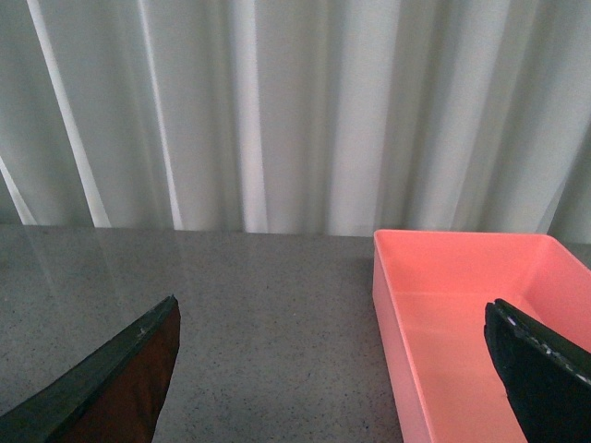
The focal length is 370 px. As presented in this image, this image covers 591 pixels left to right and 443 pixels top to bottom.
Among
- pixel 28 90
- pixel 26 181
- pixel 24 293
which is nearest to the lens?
pixel 24 293

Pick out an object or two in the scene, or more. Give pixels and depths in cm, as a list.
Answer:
- desktop (259,322): 49.9 cm
- pink bin (463,315): 50.7 cm

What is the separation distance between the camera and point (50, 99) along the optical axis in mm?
622

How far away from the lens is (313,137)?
64.6 cm

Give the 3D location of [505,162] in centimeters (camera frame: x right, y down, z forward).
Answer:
(37.7, -11.3, 65.5)

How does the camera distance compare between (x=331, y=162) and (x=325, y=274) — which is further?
(x=331, y=162)

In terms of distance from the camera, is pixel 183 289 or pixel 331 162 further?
pixel 331 162

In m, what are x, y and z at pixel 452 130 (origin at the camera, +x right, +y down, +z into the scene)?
(0.255, -0.155, 0.596)

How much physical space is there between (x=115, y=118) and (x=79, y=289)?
295 mm

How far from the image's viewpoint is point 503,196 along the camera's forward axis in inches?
26.78

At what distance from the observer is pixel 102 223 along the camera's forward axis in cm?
72.1

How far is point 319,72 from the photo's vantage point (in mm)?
587

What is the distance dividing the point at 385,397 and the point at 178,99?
52.4 centimetres

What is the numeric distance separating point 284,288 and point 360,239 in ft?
0.649

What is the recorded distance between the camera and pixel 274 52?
54.7 cm

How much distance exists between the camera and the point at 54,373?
42.8 cm

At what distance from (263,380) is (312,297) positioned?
155 millimetres

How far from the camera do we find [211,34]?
568 mm
